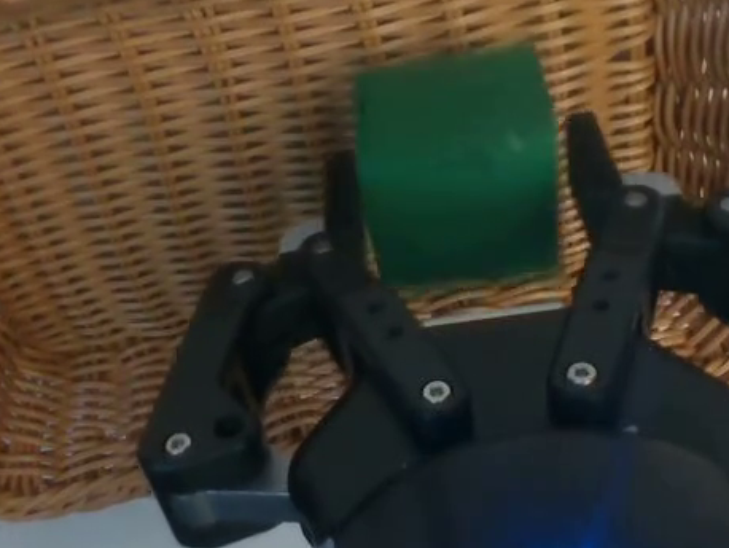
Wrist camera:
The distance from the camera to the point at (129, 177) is 31.8 centimeters.
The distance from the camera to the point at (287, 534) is 45.6 centimeters.
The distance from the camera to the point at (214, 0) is 28.8 centimeters.
